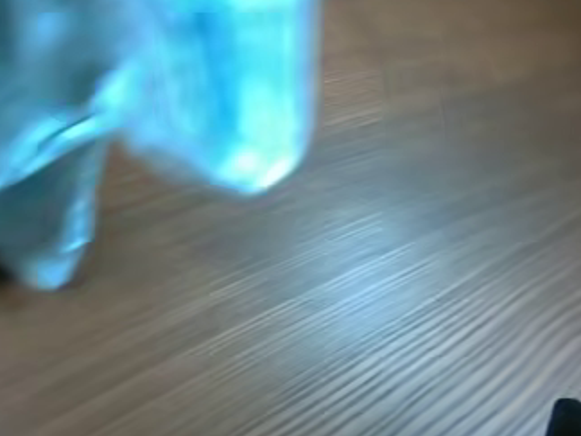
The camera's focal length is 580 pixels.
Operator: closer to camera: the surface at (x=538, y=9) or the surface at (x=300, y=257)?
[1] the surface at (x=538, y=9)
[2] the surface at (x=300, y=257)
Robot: 2
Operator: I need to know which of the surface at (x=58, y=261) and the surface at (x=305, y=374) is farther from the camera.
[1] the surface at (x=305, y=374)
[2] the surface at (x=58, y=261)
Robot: 1
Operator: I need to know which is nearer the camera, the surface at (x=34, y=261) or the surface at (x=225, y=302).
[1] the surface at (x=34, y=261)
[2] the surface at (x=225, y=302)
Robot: 1
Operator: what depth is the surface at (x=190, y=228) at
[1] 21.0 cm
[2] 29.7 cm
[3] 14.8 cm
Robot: 2
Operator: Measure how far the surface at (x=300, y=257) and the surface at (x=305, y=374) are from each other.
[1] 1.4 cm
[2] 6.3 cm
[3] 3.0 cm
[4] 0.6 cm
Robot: 2
